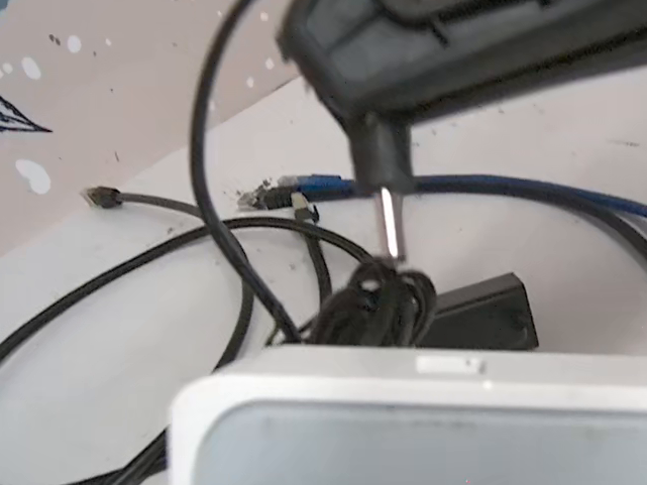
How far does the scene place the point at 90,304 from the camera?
1.464ft

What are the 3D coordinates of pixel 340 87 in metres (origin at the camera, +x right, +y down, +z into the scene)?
(0.003, -0.018, 0.092)

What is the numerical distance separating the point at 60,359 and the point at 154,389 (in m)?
0.081

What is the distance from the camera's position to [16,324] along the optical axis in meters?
0.458

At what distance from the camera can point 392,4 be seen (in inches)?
3.51

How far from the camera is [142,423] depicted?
33.1cm

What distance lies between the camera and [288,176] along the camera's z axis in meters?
0.481

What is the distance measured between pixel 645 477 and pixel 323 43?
6.3 cm

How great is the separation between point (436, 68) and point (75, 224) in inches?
19.99

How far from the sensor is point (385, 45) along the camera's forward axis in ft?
0.299

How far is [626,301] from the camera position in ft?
0.924

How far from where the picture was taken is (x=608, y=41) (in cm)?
9.4

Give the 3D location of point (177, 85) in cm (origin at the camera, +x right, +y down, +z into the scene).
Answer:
(-12.1, -12.7, 67.4)

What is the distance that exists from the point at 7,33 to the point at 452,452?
597 mm

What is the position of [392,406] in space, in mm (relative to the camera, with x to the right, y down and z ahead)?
(7, 16, 70)

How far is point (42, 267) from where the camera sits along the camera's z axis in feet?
1.681
